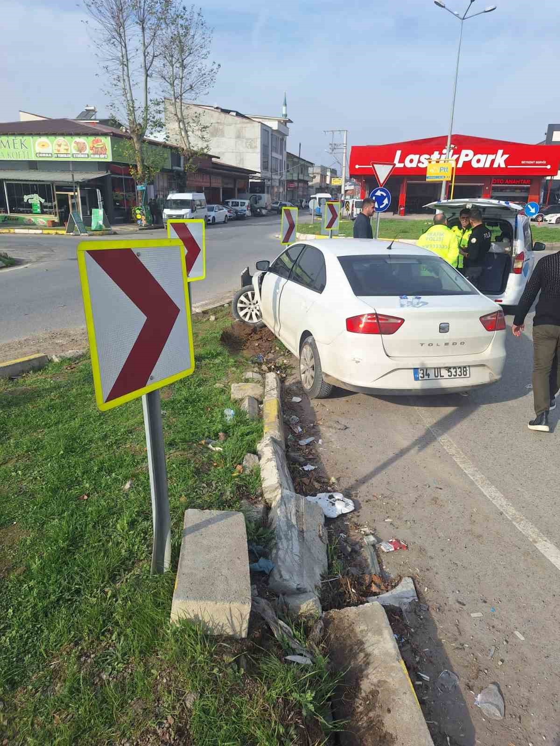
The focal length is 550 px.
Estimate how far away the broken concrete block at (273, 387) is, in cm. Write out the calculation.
Edges: (272, 372), (272, 398)
Actual size ≈ 27.7 cm
Size in pixels = 398 - 372 = 26 px
Depth = focal length * actual size / size in pixels = 550 * 27.7 / 26 = 586.0 cm
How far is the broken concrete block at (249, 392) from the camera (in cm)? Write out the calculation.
Edges: (230, 391), (263, 391)
Actual size ≈ 33.9 cm
Size in pixels = 263 - 230 = 33 px
Depth = focal length * actual size / size in pixels = 550 * 33.9 / 33 = 565.0 cm
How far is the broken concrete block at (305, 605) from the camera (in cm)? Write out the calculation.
Edges: (285, 605), (321, 605)
Actual size ≈ 17.4 cm
Size in pixels = 321 - 285 = 36 px
Depth = focal length * actual size / size in pixels = 550 * 17.4 / 36 = 265.8 cm
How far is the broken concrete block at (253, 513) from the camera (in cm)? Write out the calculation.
Edges: (240, 510), (266, 510)
Actual size ≈ 16.4 cm
Size in pixels = 266 - 240 = 26 px
Depth = focal length * actual size / size in pixels = 550 * 16.4 / 26 = 346.9 cm
